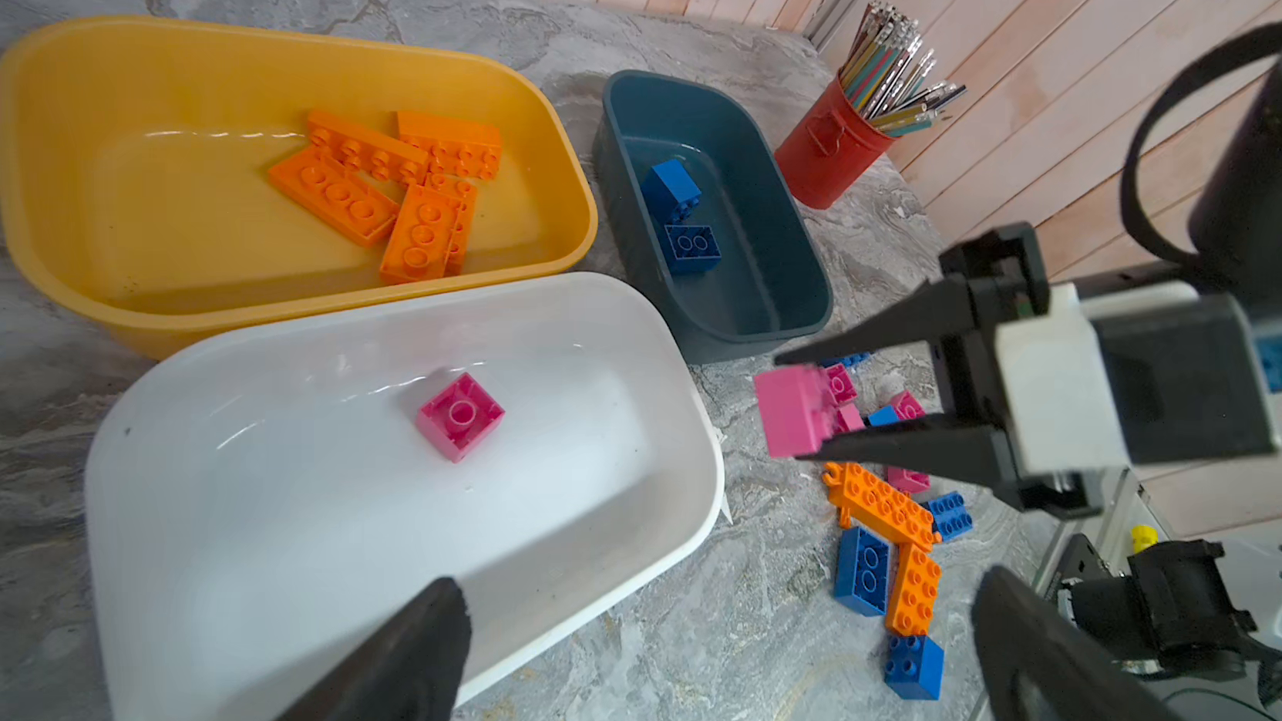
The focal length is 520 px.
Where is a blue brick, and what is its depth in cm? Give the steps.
Position in the image: (916, 658)
Endpoints: (886, 665), (943, 670)
Size in the image = √((943 − 886)² + (670 − 665)²) = 57 px
Physical size ≈ 3.8 cm
Depth = focal length × physical size / size in the image = 520 × 3.8 / 57 = 34.7 cm
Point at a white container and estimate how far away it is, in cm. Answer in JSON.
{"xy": [279, 510], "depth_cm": 24.2}
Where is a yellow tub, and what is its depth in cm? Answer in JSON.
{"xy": [150, 114], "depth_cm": 27.6}
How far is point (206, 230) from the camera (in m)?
0.278
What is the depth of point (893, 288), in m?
0.617
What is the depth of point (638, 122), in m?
0.475
